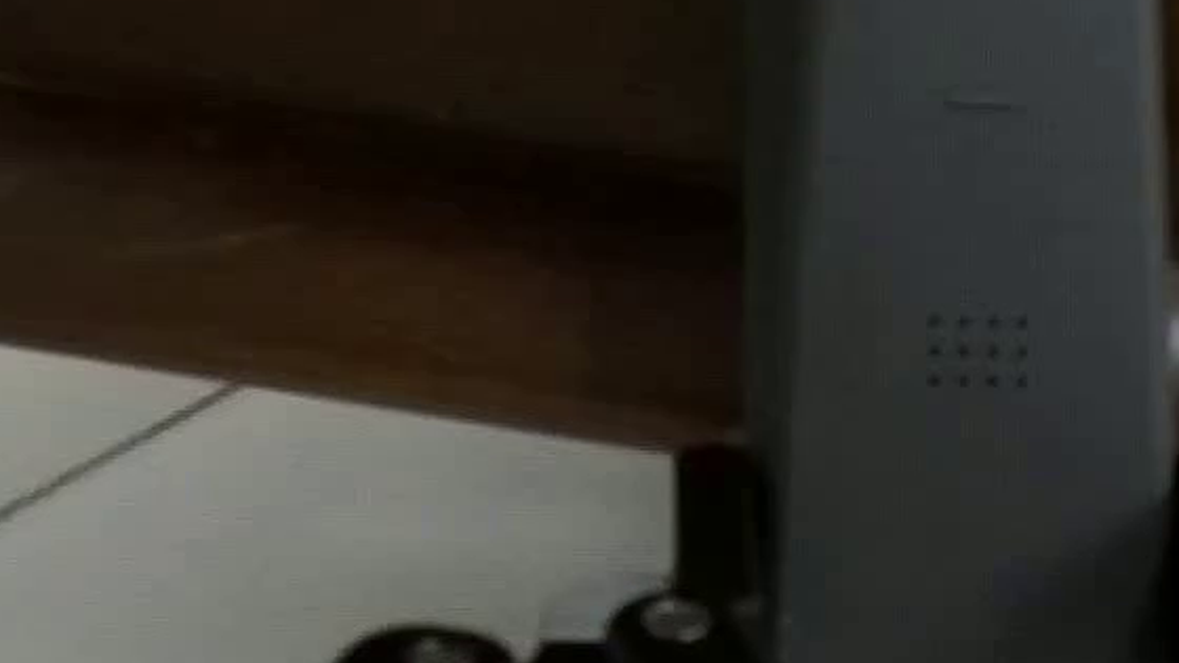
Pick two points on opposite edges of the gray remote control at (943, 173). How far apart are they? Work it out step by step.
Real size ≈ 4.4 cm
Edges: (746, 173), (1165, 173)
Size in the image = 1165 - 746 = 419 px
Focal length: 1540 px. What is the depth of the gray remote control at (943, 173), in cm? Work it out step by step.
Depth = focal length * real size / size in the image = 1540 * 4.4 / 419 = 16.2 cm
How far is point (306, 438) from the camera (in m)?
0.499
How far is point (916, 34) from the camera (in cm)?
16.1
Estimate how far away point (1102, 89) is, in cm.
16.2
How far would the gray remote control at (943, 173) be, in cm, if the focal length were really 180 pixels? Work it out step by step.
Depth = focal length * real size / size in the image = 180 * 4.4 / 419 = 1.9 cm
